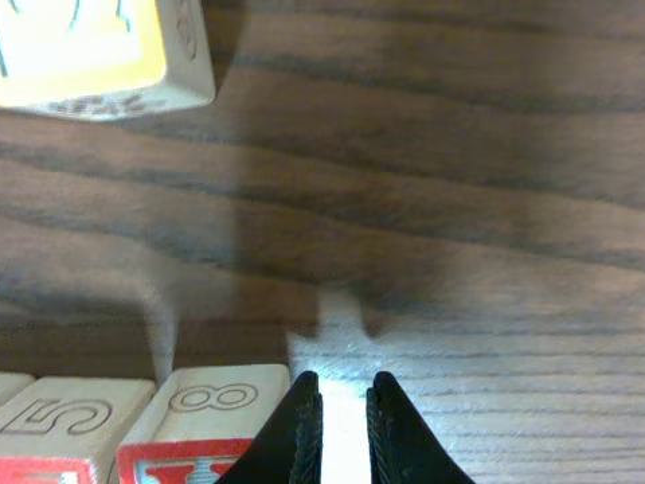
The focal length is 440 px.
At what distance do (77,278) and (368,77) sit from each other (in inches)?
3.32

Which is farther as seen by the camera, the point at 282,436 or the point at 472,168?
the point at 472,168

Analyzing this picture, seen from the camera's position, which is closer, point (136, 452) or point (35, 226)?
point (136, 452)

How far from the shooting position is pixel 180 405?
9.6cm

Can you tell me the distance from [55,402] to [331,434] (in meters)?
0.07

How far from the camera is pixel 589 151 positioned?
99mm

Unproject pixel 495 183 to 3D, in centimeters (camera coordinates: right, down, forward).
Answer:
(4.1, -1.4, 10.1)

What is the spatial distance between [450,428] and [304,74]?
9.6 cm

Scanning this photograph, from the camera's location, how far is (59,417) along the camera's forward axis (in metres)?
0.09

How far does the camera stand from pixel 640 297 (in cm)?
10.6

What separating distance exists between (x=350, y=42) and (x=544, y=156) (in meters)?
0.05

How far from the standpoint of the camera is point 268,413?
92mm

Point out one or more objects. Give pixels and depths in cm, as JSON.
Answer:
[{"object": "yellow-faced cube", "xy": [83, 55], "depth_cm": 6.9}]

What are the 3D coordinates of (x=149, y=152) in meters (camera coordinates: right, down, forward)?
(-0.040, -0.021, 0.102)

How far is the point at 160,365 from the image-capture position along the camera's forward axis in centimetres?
11.1

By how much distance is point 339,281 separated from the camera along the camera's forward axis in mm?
107

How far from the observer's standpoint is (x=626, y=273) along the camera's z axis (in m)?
0.10

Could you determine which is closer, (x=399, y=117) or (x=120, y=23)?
(x=120, y=23)
